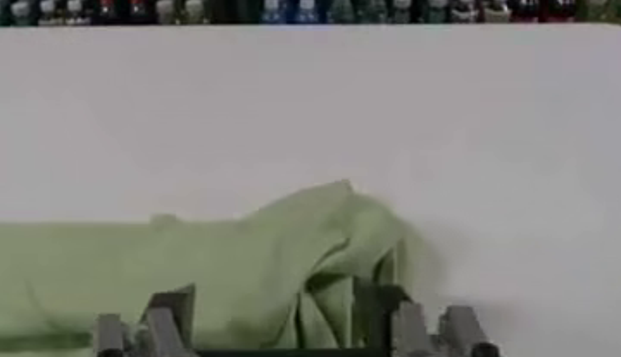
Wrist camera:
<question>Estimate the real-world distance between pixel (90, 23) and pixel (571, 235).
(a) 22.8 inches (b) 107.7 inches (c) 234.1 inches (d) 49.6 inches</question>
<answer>(d) 49.6 inches</answer>
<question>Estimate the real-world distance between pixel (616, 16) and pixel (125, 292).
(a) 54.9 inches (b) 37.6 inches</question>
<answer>(a) 54.9 inches</answer>
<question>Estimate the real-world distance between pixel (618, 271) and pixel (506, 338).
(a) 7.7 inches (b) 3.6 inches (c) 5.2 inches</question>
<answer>(b) 3.6 inches</answer>
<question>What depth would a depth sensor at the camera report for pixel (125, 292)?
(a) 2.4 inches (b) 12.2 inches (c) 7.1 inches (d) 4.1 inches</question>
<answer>(b) 12.2 inches</answer>
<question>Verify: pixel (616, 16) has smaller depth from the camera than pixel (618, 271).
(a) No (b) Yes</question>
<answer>(a) No</answer>
